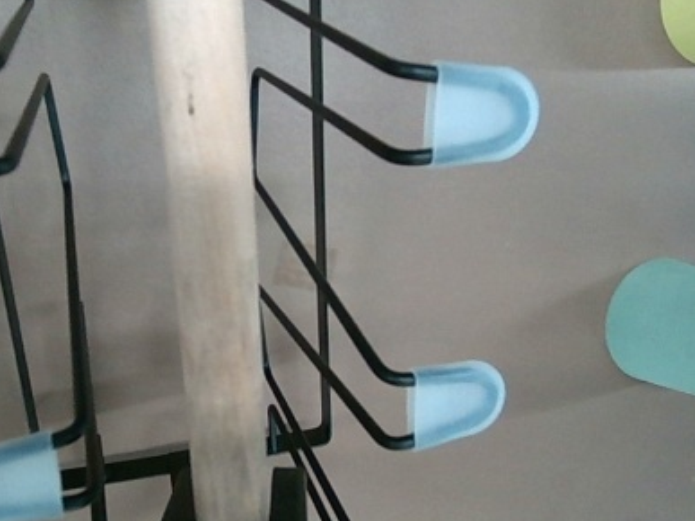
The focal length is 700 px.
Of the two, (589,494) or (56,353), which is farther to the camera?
(589,494)

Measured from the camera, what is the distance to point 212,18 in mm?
96

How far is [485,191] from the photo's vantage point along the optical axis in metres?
0.381

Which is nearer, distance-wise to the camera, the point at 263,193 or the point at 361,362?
the point at 263,193

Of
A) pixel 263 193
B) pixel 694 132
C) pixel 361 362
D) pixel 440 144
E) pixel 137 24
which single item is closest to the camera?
pixel 440 144

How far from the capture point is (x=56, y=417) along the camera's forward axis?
0.317 metres

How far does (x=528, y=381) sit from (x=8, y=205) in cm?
29.5

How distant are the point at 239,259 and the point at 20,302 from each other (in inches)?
9.28

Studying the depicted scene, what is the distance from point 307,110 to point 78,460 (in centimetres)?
20.0

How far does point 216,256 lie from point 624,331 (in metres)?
0.361

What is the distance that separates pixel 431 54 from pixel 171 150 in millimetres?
279

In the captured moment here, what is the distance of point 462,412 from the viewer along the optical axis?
0.159 metres

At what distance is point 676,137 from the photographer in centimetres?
42.2

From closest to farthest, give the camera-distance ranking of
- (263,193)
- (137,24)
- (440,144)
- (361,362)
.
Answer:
(440,144) → (137,24) → (263,193) → (361,362)

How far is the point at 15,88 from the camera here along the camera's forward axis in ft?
0.943

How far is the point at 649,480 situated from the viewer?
46.1cm

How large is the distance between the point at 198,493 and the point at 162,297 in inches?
8.42

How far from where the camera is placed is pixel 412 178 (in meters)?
0.364

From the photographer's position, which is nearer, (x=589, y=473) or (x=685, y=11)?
(x=685, y=11)

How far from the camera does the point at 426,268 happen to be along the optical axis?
1.234 feet

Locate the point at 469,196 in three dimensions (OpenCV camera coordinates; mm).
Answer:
(64, -34, 379)

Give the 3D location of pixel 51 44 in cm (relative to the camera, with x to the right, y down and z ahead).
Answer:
(-12.9, -9.4, 29.0)

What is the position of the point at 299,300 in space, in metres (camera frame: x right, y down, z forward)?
(-0.025, 0.020, 0.352)
